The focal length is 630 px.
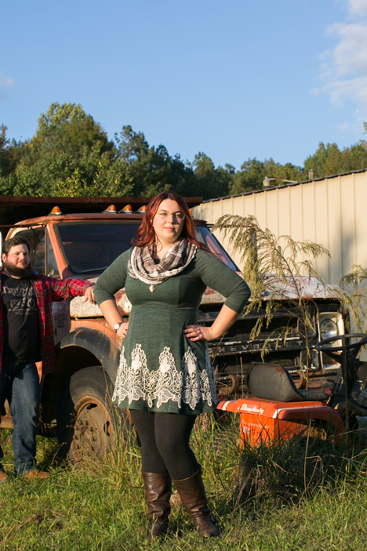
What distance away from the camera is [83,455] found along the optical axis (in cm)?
449

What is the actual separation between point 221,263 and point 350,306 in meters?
2.19

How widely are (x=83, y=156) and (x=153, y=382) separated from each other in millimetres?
32940

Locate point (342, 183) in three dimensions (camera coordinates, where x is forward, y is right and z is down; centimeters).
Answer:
(1134, 287, -166)

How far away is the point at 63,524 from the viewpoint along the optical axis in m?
3.57

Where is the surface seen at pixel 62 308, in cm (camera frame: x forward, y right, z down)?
(496, -96, 26)

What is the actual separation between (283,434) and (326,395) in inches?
20.4

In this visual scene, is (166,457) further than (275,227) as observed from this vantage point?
No

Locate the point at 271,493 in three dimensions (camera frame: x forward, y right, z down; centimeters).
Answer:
(375, 52, 129)

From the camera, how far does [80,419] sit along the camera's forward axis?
4600 millimetres

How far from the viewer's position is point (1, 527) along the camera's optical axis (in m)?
3.43

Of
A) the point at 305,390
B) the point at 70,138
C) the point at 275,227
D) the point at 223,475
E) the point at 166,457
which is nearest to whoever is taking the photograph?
the point at 166,457

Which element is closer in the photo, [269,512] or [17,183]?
[269,512]

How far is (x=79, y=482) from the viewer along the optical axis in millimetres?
4168

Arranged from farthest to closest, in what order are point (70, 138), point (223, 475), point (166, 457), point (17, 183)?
1. point (70, 138)
2. point (17, 183)
3. point (223, 475)
4. point (166, 457)

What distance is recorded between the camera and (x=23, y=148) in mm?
56269

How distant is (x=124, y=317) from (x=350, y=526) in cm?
187

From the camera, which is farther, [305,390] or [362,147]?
[362,147]

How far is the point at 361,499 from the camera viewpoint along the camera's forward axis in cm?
381

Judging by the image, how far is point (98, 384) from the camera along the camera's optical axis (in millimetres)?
4422

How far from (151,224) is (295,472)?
5.96 feet

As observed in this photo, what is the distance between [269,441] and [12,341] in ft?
6.66

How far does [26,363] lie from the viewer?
4.75 meters
